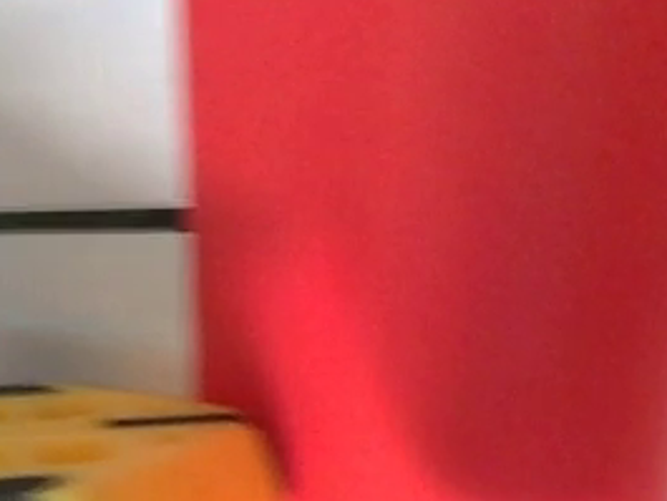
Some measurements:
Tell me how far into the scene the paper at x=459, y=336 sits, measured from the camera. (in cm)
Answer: Estimated at 12.3 cm.
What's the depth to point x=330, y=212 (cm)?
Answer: I'd say 14.6 cm.
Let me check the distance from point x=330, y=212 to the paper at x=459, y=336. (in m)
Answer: The distance is about 0.032 m.
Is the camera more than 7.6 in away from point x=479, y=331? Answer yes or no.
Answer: no
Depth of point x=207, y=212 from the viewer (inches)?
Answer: 6.2 in.
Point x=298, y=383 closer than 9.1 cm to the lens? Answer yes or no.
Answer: no
